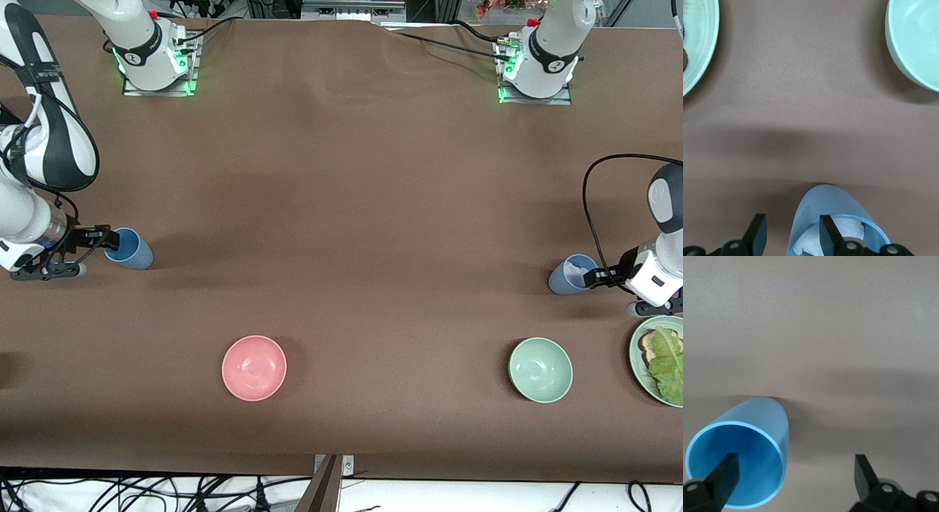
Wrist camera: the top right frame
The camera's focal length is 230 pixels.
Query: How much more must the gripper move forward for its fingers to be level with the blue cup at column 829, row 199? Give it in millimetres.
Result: 34
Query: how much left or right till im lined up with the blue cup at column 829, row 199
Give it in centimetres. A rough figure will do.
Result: right 3
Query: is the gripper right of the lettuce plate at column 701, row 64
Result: yes
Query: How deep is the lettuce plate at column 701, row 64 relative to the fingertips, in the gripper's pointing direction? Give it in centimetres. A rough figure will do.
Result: 6
